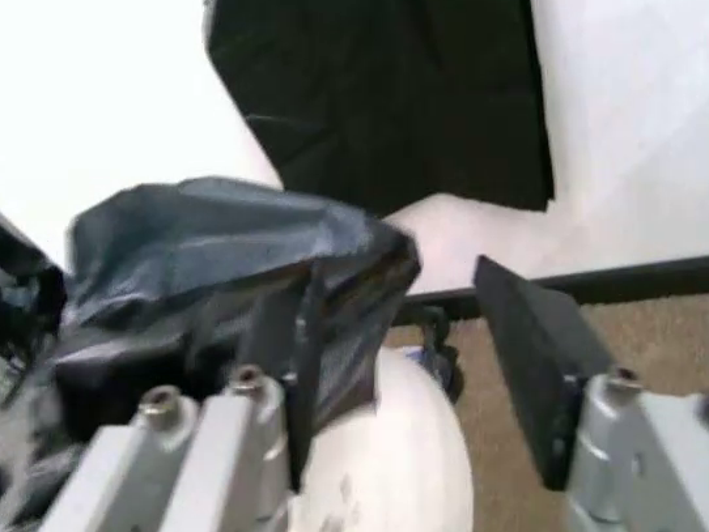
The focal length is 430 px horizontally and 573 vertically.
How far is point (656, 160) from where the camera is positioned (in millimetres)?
455

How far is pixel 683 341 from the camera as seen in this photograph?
0.532 meters

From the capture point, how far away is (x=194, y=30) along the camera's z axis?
476 millimetres

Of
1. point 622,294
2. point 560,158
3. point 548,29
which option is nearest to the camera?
point 548,29

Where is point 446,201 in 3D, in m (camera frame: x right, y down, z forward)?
(0.119, -0.062, 0.551)

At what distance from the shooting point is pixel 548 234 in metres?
0.549

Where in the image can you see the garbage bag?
[230, 271]

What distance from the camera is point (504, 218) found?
549 millimetres

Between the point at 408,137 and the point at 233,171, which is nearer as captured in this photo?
the point at 408,137

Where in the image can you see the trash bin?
(382, 492)

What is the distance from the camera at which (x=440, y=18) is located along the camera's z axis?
37.0 centimetres

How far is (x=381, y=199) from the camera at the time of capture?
532 millimetres

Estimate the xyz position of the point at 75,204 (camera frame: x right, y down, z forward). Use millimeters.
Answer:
(-476, -78, 723)

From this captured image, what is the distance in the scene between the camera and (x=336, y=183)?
51.7 centimetres

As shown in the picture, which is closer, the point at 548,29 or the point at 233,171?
the point at 548,29

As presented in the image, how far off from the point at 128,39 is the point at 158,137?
0.109 m

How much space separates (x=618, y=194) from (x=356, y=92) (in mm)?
317

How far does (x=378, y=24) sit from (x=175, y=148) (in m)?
0.341

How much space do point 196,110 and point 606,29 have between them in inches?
18.04
